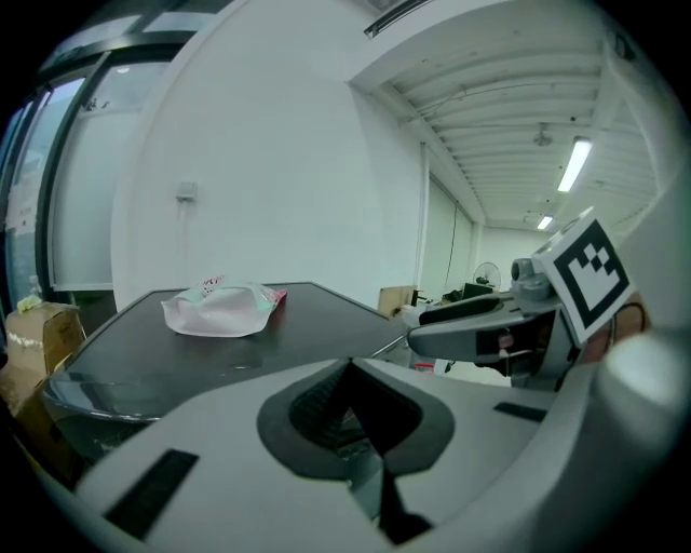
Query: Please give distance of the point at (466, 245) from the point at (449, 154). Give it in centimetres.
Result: 263.8 centimetres
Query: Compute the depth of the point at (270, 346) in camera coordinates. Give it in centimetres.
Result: 21.3 centimetres
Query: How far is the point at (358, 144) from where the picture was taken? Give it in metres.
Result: 0.999 metres
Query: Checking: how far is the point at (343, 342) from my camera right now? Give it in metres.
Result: 0.242 metres
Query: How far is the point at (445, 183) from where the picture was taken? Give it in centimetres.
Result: 223.7 centimetres
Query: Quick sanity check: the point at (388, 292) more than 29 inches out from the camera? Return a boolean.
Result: True
